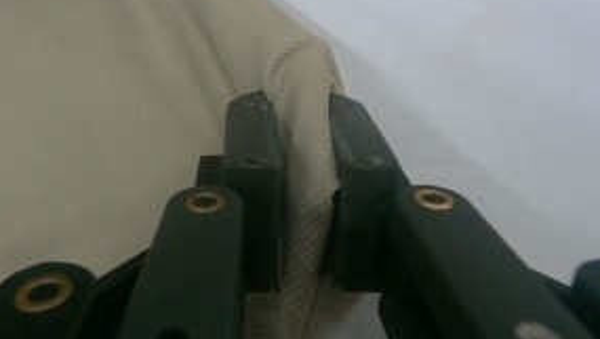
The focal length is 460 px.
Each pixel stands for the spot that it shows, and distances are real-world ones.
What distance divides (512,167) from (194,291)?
0.290 ft

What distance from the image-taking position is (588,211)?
0.357 feet

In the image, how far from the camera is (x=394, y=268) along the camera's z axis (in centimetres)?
7.5

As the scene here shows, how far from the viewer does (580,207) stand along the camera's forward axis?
10.9 cm

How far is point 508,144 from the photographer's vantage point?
0.117 meters

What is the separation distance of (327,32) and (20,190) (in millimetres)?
94

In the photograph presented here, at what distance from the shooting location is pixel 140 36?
121 mm

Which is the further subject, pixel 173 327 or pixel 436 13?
pixel 436 13

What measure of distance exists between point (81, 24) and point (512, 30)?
0.406 ft

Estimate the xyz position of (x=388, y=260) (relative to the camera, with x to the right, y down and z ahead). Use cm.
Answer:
(1.4, 1.5, 7.7)

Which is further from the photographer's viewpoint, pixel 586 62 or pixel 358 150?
pixel 586 62

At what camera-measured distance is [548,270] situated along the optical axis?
0.344 ft

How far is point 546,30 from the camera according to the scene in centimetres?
12.9

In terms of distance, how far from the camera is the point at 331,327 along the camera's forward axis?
0.092 metres

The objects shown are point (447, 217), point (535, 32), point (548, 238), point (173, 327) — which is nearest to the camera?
point (173, 327)

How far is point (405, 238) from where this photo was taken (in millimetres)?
69

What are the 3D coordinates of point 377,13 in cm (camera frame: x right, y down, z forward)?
(2.3, -4.7, 13.7)

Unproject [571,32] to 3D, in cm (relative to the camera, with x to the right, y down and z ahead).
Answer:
(7.3, -3.7, 12.7)

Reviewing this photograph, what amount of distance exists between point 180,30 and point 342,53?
1.84 inches

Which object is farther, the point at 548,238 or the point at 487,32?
the point at 487,32

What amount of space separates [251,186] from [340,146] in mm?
18

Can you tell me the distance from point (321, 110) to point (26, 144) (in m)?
0.077

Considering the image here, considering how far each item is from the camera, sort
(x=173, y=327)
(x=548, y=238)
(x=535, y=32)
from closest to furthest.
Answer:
1. (x=173, y=327)
2. (x=548, y=238)
3. (x=535, y=32)
